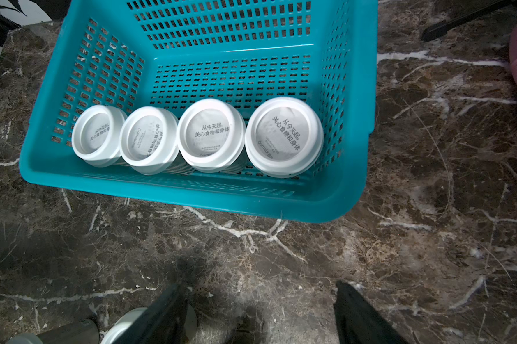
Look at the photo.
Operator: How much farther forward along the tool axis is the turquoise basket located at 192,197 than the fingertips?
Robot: 7 cm more.
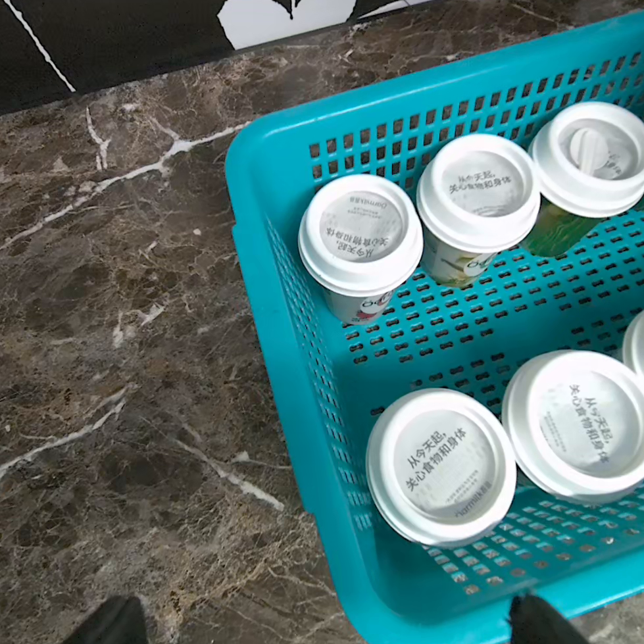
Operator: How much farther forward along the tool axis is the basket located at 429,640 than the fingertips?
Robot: 4 cm more.
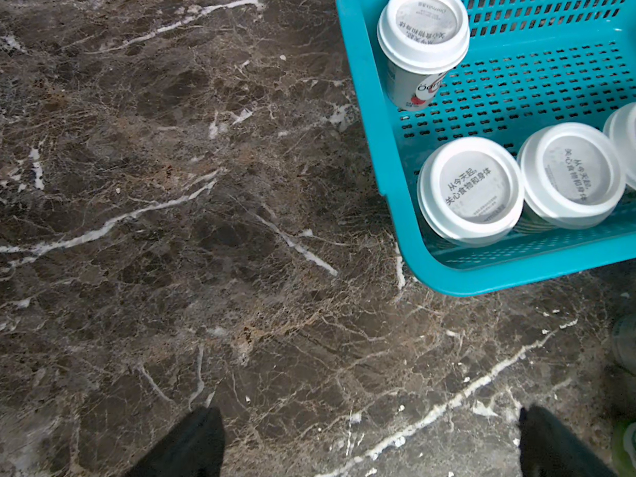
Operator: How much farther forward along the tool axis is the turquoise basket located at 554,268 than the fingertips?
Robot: 10 cm more.
